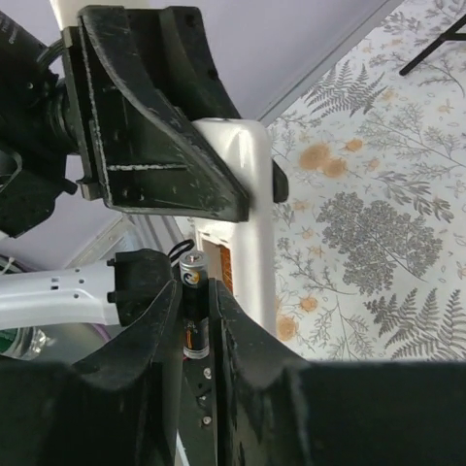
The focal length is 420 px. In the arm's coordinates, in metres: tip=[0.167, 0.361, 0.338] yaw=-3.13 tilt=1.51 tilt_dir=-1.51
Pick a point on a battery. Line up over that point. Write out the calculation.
Battery: pixel (195, 259)
Where the gripper would land: (426, 431)
Gap right in the image: about 0.008 m (measured parallel to the ground, though from here the point appears left of the landing spot)
Gap up in the image: about 0.004 m
Image right, in the arm's axes = (cos(yaw), sin(yaw)) = (cos(-3.13), sin(-3.13)) = (-1.000, -0.012)
Image up, in the arm's axes = (-sin(yaw), cos(yaw)) = (0.012, -1.000)
Move = gap right * image right + gap up * image up = 0.008 * (-1.000, -0.012) + 0.004 * (0.012, -1.000) = (-0.008, -0.004) m
New position = tip + move = (0.167, 0.361) + (-0.008, -0.004) = (0.159, 0.357) m
Length of the move = sqrt((-0.008)^2 + (-0.004)^2) = 0.009 m
Lined up already (within 0.02 m)? 0.009 < 0.02, so yes
